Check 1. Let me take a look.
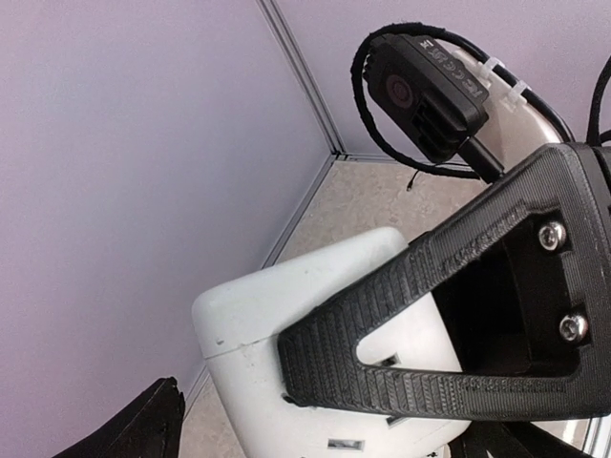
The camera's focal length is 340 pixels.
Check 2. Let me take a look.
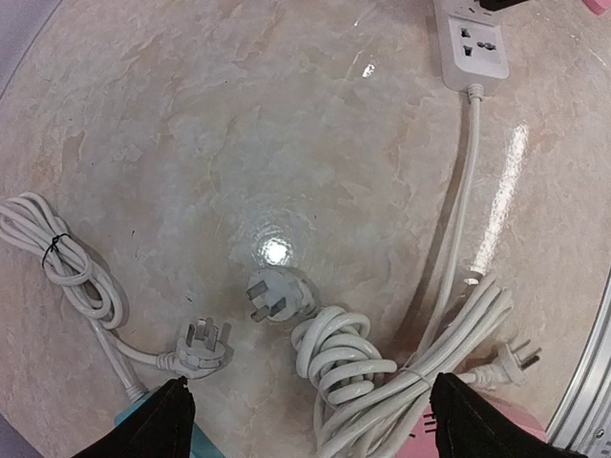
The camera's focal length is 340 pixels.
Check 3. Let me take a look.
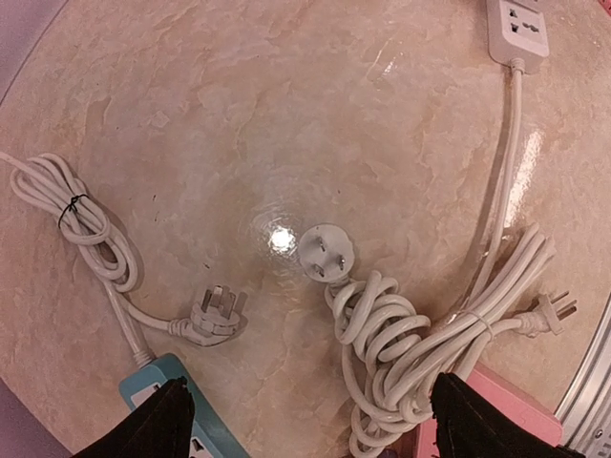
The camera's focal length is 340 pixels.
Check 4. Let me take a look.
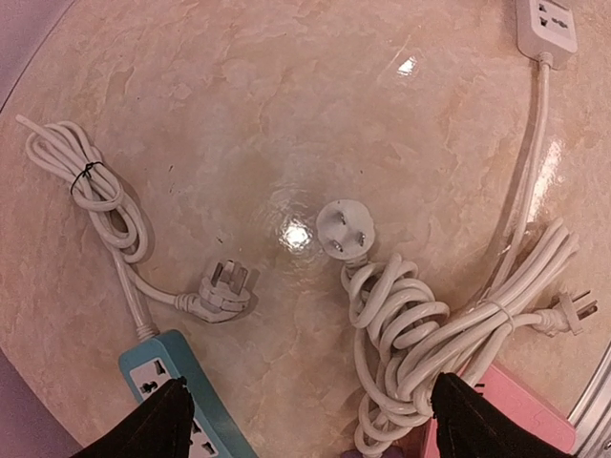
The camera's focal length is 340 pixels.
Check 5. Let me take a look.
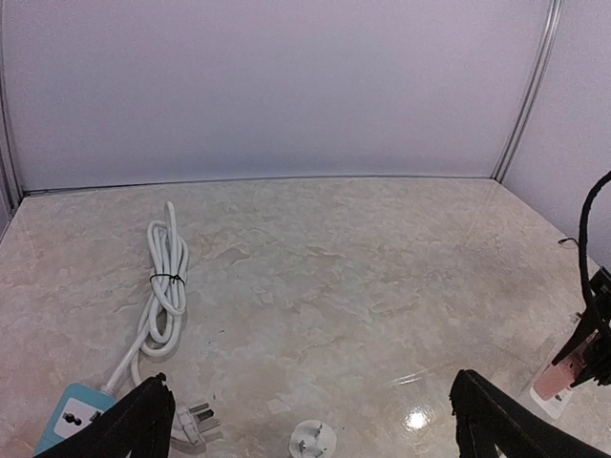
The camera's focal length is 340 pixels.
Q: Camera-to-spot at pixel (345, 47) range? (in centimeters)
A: about 53.0 cm
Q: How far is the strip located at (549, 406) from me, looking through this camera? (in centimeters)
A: about 24.8 cm
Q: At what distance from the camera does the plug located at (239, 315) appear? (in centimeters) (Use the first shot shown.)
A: about 6.6 cm
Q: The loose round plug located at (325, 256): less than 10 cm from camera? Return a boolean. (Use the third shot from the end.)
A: false
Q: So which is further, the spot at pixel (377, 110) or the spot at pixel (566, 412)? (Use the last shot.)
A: the spot at pixel (377, 110)
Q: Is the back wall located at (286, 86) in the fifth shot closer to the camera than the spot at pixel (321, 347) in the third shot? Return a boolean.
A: false
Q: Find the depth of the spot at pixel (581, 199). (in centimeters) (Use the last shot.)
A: about 67.7 cm
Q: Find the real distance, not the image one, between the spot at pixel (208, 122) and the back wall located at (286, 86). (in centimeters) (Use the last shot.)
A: about 14.5 cm
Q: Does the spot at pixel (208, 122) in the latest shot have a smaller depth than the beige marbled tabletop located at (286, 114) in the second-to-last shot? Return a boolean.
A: false
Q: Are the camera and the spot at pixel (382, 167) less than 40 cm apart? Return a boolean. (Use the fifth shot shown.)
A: false
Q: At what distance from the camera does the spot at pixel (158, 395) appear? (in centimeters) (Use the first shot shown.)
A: about 8.0 cm
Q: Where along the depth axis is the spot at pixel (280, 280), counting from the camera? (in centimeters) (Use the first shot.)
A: about 6.9 cm
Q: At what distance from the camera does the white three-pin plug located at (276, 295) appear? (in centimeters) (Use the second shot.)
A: about 23.3 cm
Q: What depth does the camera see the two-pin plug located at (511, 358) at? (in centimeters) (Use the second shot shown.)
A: about 21.5 cm
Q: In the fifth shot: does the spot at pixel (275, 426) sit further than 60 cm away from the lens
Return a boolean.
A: false
